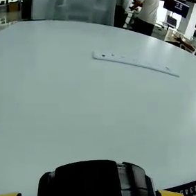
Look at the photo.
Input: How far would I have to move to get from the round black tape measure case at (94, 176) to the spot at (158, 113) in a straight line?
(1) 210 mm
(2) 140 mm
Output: 1
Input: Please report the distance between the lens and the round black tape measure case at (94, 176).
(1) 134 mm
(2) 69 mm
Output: 2
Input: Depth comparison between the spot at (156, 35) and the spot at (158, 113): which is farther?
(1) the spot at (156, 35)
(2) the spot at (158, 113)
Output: 1
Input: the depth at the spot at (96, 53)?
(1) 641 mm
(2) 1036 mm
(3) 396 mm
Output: 3
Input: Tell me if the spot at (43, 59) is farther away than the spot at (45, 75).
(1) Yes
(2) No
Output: 1
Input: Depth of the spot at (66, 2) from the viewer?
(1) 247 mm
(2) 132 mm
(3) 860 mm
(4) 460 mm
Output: 3
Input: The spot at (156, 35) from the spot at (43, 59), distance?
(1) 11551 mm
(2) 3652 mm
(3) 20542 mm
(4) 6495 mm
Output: 2
